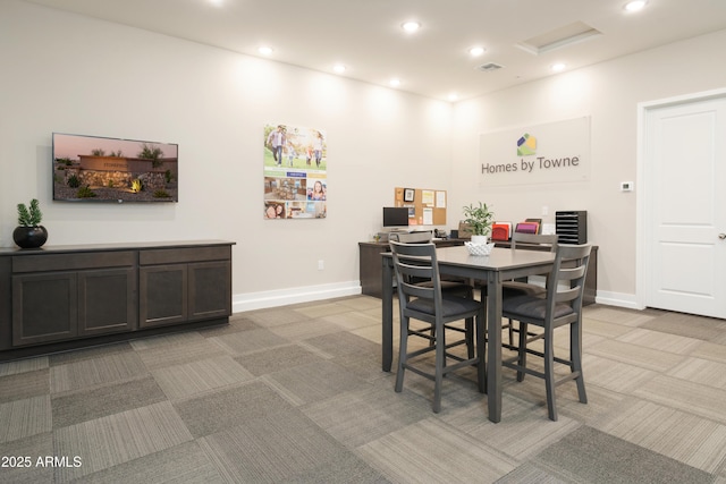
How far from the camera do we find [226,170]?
192 inches

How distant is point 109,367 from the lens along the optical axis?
3209mm

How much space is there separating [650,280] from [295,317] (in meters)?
4.24

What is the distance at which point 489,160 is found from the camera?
6.60m

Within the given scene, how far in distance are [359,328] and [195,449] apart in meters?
2.34

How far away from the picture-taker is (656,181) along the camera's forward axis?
196 inches

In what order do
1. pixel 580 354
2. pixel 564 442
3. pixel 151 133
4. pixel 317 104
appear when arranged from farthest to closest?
pixel 317 104, pixel 151 133, pixel 580 354, pixel 564 442

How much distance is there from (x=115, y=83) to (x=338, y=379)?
11.9 feet

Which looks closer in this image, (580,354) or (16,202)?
(580,354)

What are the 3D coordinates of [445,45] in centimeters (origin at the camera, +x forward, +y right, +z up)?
(476, 93, 221)

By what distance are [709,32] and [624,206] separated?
77.5 inches

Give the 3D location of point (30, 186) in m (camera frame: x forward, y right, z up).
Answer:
(3.78, -2.99, 0.50)

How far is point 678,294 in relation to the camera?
486cm

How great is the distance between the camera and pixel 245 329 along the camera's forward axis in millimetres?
4289

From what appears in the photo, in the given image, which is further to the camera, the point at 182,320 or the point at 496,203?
the point at 496,203

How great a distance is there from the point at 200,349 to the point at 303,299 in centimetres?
199

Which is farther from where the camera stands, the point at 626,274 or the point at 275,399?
the point at 626,274

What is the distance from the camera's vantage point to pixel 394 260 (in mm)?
2824

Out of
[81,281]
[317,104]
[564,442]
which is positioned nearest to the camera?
[564,442]

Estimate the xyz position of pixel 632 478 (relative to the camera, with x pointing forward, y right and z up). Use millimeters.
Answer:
(1844, 1178, -1037)

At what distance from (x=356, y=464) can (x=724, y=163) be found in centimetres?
494

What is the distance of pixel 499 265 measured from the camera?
2408 millimetres

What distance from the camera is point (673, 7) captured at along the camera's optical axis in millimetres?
3863
